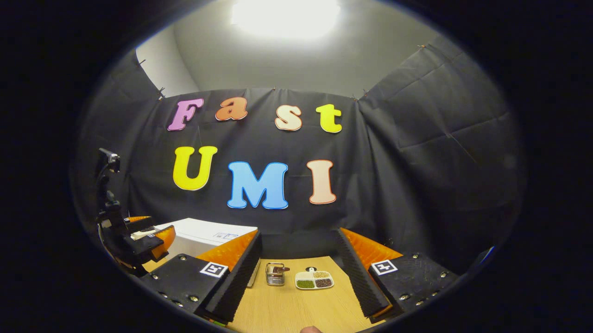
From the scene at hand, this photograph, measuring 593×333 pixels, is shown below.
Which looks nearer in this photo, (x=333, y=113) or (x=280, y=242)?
(x=280, y=242)

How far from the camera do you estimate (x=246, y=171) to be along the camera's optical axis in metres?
0.821

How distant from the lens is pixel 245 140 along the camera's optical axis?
0.863 m

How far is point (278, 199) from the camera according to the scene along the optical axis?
2.679 ft

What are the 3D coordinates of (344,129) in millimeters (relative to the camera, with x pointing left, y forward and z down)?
(-342, 1003, -330)

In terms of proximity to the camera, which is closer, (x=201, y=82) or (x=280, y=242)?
(x=280, y=242)

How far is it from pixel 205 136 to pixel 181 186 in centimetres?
39.8

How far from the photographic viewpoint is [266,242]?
2.424ft

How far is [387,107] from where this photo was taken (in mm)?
787

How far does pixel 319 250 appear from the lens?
2.511 ft

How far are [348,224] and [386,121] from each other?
2.588 ft

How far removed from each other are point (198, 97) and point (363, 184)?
1442 mm

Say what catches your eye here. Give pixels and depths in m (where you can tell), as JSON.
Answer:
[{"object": "microwave", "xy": [204, 233], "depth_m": 0.469}, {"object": "wooden table", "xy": [287, 310]}, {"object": "small metal basket", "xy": [275, 277], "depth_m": 0.413}]

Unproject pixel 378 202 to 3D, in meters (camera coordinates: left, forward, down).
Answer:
(-0.502, 0.798, 0.232)

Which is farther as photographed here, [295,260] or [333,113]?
[333,113]

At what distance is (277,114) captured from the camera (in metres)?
0.949

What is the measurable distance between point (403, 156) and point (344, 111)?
0.618m

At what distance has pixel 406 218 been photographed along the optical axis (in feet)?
2.012
